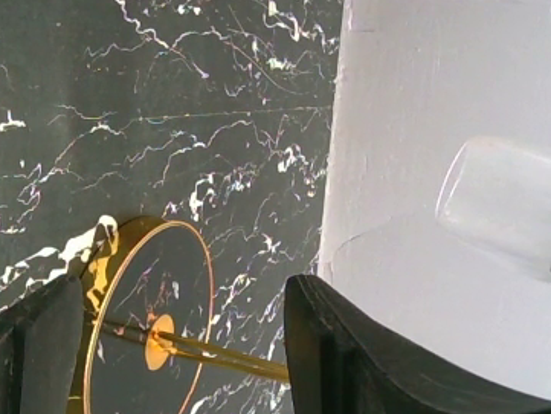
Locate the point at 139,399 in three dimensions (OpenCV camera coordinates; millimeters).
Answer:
(-84, 118, 360)

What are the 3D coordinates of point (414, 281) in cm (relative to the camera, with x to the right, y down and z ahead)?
(18.2, 9.9, 81.5)

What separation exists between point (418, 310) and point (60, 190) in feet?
2.049

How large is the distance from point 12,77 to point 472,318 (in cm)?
69.2

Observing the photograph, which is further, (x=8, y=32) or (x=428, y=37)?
(x=428, y=37)

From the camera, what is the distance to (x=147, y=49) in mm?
348

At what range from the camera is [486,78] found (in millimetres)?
747

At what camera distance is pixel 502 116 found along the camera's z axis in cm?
74.9

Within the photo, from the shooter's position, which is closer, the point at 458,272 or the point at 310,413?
the point at 310,413

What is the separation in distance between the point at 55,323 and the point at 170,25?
28.7cm

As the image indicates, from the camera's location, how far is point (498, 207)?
0.305 metres

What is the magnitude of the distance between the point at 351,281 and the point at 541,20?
1.288 feet

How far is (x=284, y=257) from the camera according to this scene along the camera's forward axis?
673 mm

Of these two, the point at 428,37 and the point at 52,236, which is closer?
the point at 52,236

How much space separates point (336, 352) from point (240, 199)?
430 mm

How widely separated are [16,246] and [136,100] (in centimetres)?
11.9

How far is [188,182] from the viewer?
1.393ft

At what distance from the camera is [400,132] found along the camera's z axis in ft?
2.578

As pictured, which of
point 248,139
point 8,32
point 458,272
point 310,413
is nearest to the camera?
point 310,413

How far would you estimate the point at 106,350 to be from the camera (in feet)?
1.039

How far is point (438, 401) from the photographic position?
0.226 feet

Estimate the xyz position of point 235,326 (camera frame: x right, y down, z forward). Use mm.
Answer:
(-38, 112, 561)

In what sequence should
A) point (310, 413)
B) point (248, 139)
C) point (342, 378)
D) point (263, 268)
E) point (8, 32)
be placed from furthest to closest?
point (263, 268)
point (248, 139)
point (8, 32)
point (310, 413)
point (342, 378)
